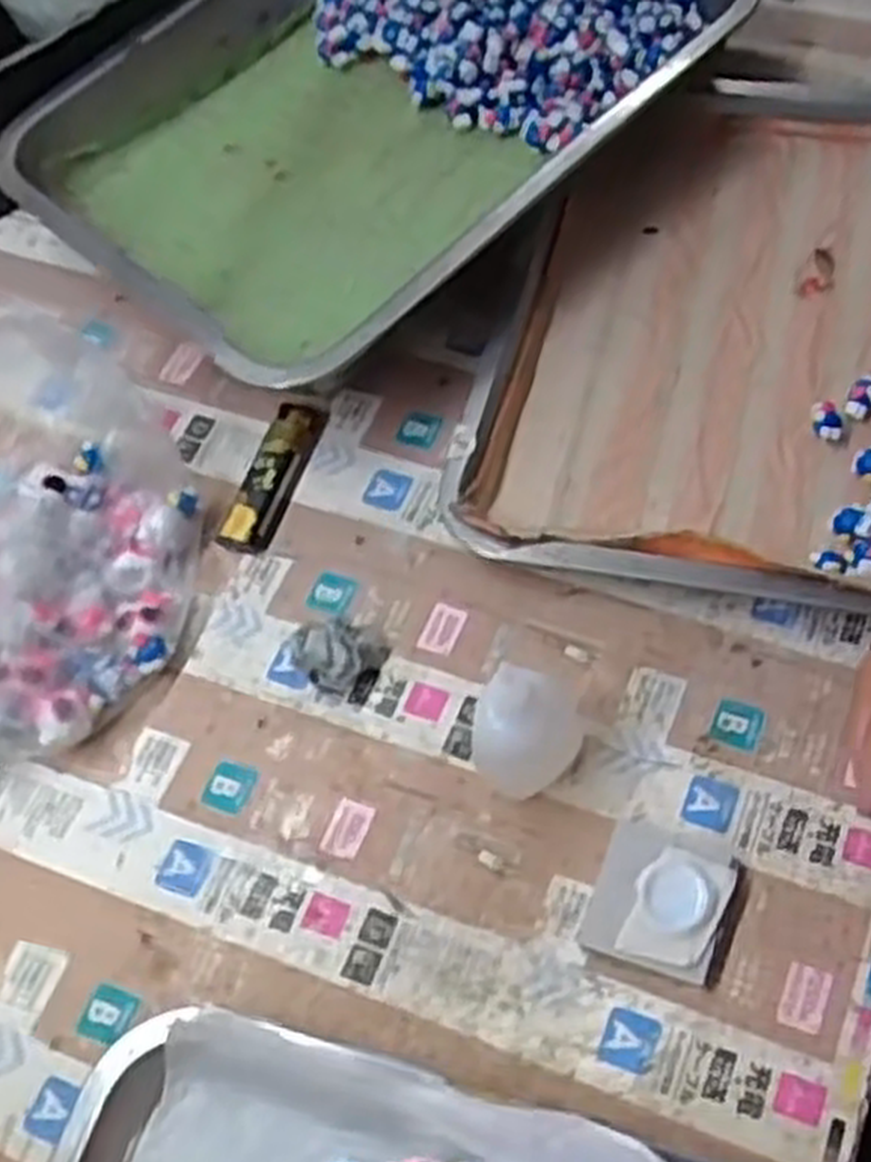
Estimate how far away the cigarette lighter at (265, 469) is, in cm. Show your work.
Edge pixels: (307, 404), (237, 551)
Actual span ≈ 7.8 cm
Apparent span = √((307 − 237)² + (551 − 404)²) = 163 px
Focal length ≈ 1100 px
Depth = focal length × actual span / apparent span = 1100 × 7.8 / 163 = 52.6 cm
